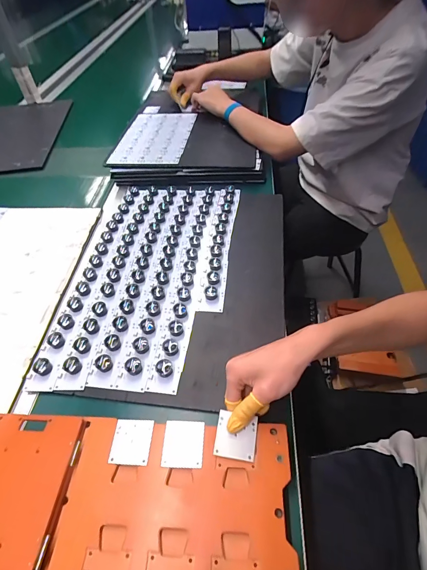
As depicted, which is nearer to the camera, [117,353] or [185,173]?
[117,353]

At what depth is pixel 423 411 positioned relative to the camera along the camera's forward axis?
803 millimetres

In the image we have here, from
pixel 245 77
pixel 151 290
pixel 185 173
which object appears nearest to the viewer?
pixel 151 290

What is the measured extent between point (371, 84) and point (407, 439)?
65.0 cm

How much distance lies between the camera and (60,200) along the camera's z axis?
2.920 ft

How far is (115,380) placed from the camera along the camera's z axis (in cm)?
44.6

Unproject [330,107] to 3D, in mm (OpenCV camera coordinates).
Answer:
(246, -373, 670)

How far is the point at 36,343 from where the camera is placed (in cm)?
49.5

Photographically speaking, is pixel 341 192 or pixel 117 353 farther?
pixel 341 192

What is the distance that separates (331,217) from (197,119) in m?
0.47

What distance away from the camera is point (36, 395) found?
43.9 cm

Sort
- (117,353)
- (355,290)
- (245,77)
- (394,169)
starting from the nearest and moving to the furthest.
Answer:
(117,353) → (394,169) → (245,77) → (355,290)

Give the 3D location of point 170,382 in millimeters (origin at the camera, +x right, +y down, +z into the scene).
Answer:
(-59, 135, 442)

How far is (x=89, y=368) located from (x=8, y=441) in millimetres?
127

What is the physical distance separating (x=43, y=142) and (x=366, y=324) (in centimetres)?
119.6

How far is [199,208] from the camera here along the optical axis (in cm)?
66.7

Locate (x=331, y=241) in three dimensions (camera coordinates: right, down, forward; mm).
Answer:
(359, -131, 967)

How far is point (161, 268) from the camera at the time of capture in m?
0.57

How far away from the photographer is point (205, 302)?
52.8 cm

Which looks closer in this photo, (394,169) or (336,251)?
(394,169)

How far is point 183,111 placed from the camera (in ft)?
3.01

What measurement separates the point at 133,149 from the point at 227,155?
0.23 meters

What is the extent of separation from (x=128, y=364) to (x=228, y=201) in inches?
16.25
